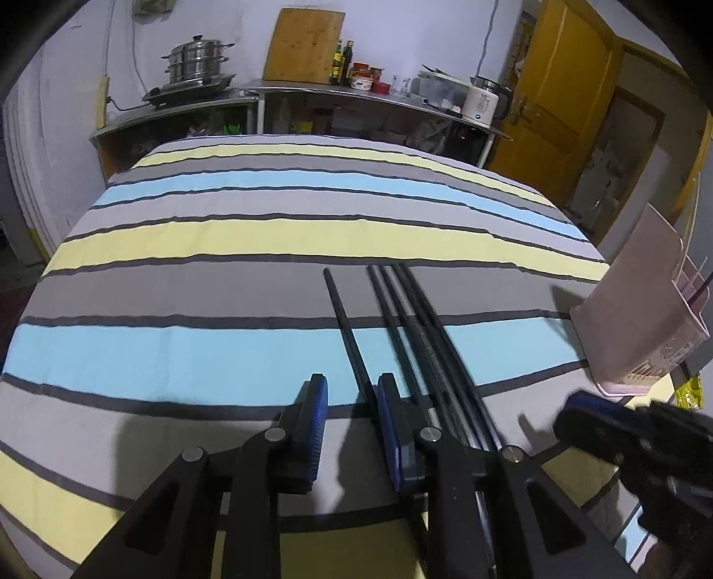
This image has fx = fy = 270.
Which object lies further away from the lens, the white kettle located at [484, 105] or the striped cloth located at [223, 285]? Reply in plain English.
That's the white kettle.
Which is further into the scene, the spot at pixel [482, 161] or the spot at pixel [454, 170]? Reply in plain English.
That's the spot at pixel [482, 161].
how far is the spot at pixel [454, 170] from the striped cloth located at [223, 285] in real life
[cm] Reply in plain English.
My estimate is 39.2 cm.
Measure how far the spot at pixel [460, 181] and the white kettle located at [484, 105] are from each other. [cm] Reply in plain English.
Straight line: 93.8 cm.
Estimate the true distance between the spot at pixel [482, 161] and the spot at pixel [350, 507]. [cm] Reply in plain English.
About 139.7 cm apart.
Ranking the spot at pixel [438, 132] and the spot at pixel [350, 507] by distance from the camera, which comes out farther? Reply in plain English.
Farther: the spot at pixel [438, 132]
